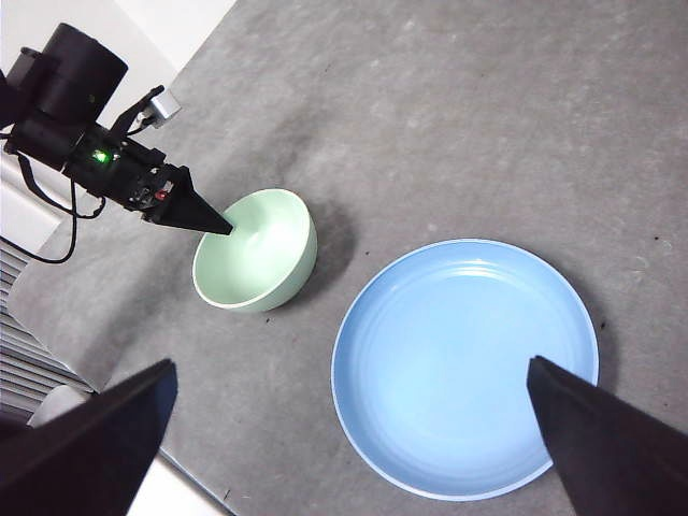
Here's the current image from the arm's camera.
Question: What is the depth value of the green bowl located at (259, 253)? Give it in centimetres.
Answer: 52.9

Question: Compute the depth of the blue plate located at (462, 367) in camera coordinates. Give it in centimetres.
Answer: 37.4

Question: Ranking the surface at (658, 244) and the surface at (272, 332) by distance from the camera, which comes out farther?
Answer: surface at (272, 332)

